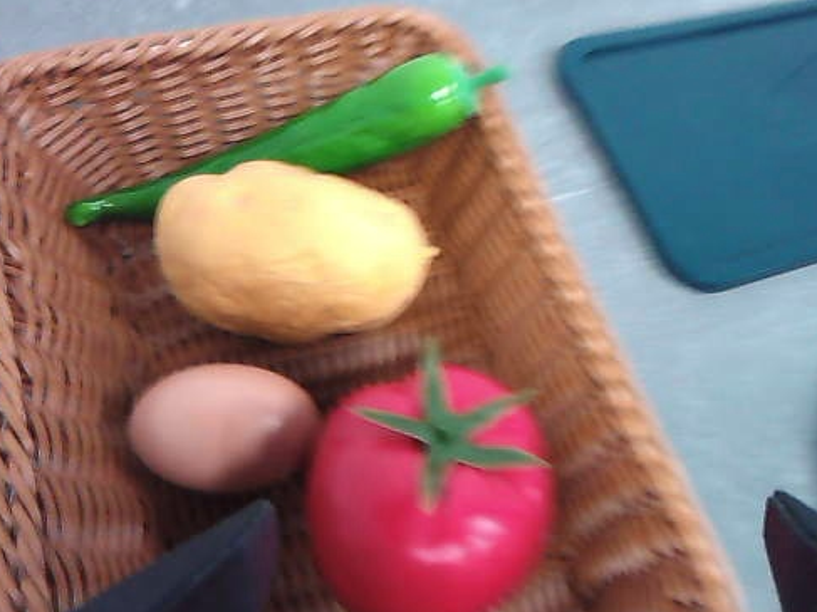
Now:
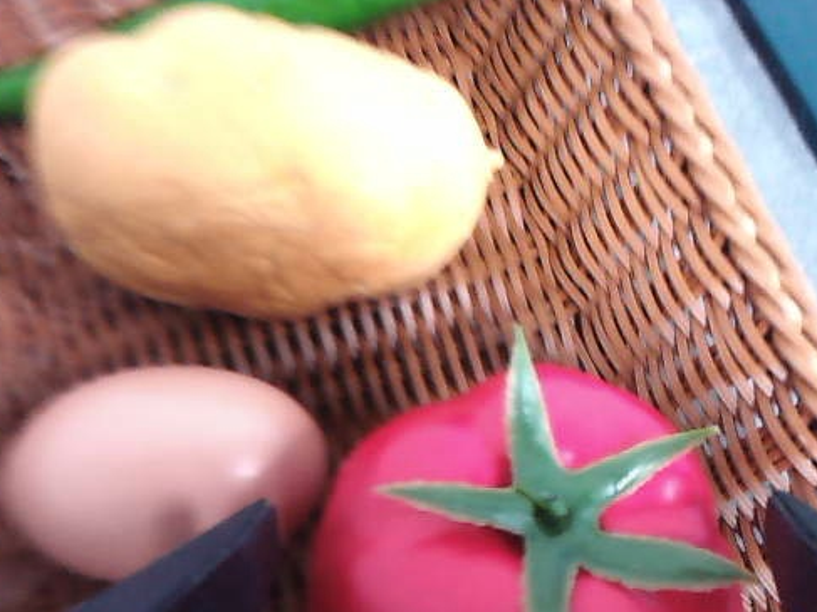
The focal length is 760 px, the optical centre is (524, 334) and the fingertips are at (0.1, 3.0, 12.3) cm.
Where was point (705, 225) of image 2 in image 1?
[555, 294]
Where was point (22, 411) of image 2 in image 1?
[131, 397]
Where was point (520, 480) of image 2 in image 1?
[429, 418]
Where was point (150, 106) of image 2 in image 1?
[229, 214]
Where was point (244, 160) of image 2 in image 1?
[281, 243]
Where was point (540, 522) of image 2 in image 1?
[439, 439]
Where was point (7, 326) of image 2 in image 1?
[122, 345]
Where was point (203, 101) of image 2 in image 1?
[260, 212]
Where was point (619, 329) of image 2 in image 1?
[512, 361]
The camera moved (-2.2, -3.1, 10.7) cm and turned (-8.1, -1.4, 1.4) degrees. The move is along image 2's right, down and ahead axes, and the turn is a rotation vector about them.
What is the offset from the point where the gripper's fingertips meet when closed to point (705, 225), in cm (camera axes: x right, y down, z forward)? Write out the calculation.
Same point in image 1: (555, 294)
Lens distortion: small
Without the rotation = (555, 294) rotated by (8.1, 1.4, -1.4) degrees = (572, 184)
Parallax in x = 572 - 705 = -133 px
Pixels from centre = 572 - 524 = 48 px
Depth = (focal length * move right - pixels from centre * move ahead) / parallax = (760 * (-2.2) - 48 * 10.7) / (-133) = (-1672 - 513.6) / (-133) = -2185.6 / (-133) = 16.4 cm
Right of the camera = (x - centre x) * depth / focal length = (705 - 524) * 16.4 / 760 = 3.9 cm
Down from the camera = (y - centre y) * depth / focal length = (225 - 334) * 16.4 / 760 = -2.4 cm
From the fingertips = (right, down, depth) - fingertips = (3.9, -2.4, 16.4) - (0.1, 3.0, 12.3) = (3.8, -5.4, 4.1) cm
Would the fingertips close on that exact spot? no
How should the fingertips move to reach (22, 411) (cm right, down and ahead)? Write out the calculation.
Same point in image 1: (131, 397)
Lens distortion: small
Without the rotation = (131, 397) rotated by (8.1, 1.4, -1.4) degrees = (156, 298)
Parallax in x = 156 - 22 = 134 px
Pixels from centre = 156 - 524 = -368 px
Depth = (focal length * move right - pixels from centre * move ahead) / parallax = (760 * (-2.2) - (-368) * 10.7) / 134 = (-1672 - (-3937.6)) / 134 = 2265.6 / 134 = 16.9 cm
Right of the camera = (x - centre x) * depth / focal length = (22 - 524) * 16.9 / 760 = -11.2 cm
Down from the camera = (y - centre y) * depth / focal length = (411 - 334) * 16.9 / 760 = 1.7 cm
From the fingertips = (right, down, depth) - fingertips = (-11.2, 1.7, 16.9) - (0.1, 3.0, 12.3) = (-11.3, -1.3, 4.6) cm
Would the fingertips close on that exact spot? no
